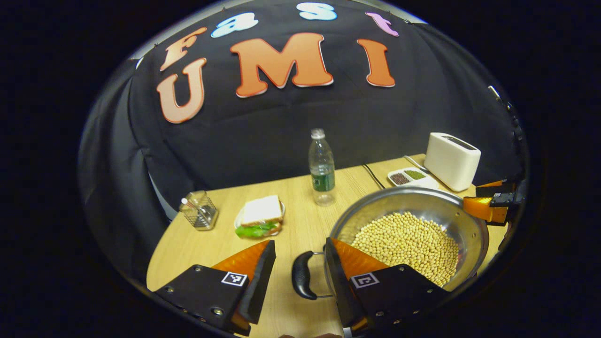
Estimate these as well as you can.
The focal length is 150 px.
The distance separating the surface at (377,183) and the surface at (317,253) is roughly 28.9 cm.
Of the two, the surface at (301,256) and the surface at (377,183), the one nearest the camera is the surface at (301,256).
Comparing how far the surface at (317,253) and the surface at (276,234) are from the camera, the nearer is the surface at (317,253).
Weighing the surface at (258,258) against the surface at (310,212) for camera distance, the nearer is the surface at (258,258).
